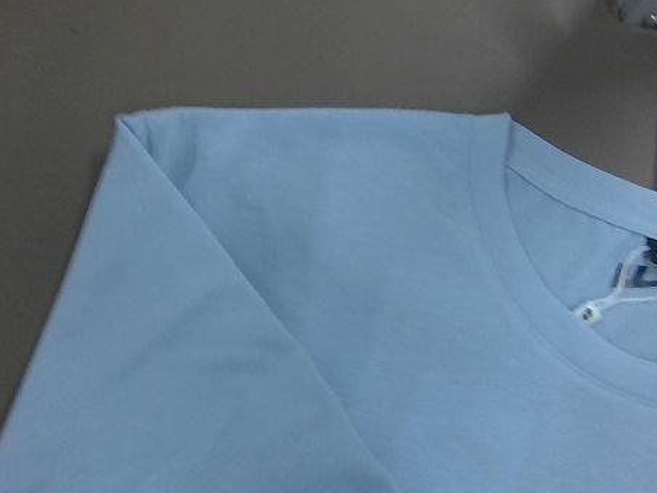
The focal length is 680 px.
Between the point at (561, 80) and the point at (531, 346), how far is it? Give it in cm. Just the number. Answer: 13.3
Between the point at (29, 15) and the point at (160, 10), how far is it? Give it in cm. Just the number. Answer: 5.5
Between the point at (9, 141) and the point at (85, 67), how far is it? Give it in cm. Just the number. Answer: 4.5
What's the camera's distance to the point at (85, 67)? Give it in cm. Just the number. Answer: 28.6
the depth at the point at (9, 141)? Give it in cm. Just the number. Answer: 27.0
